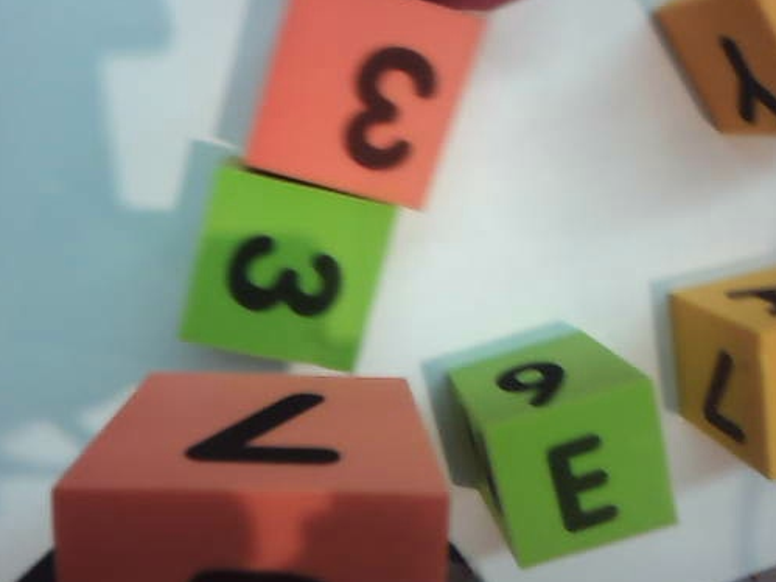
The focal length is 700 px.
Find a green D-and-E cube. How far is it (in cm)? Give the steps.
Location: (563, 416)
Edge pixels: (537, 342), (597, 545)
Span in the image = √((597 − 537)² + (545 − 342)²) = 212 px
Actual span ≈ 6.7 cm
Distance from the camera = focal length × actual span ÷ span in the image = 700 × 6.7 ÷ 212 = 22.1 cm
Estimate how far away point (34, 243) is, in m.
0.233
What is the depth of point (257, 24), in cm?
22.2
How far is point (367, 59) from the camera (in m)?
0.178
